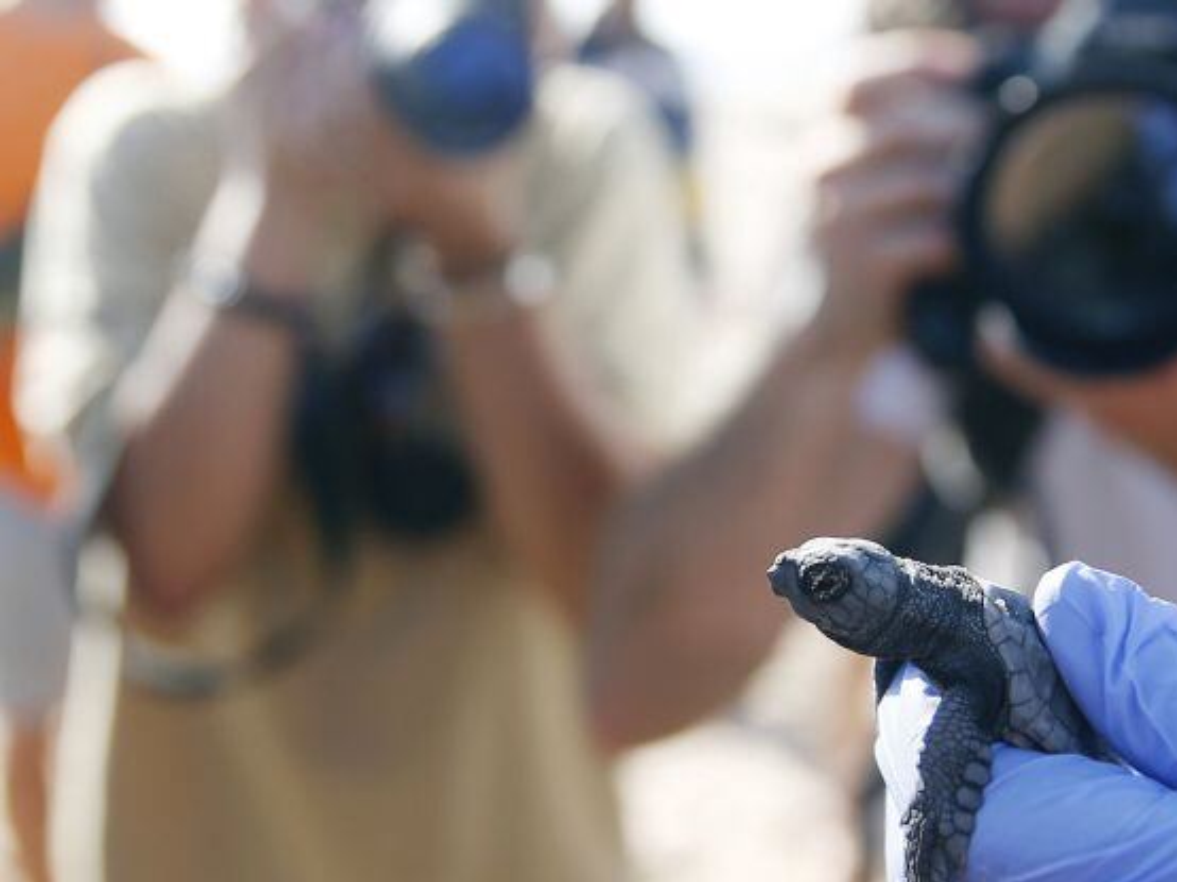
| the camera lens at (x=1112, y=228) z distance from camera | 850 millimetres |
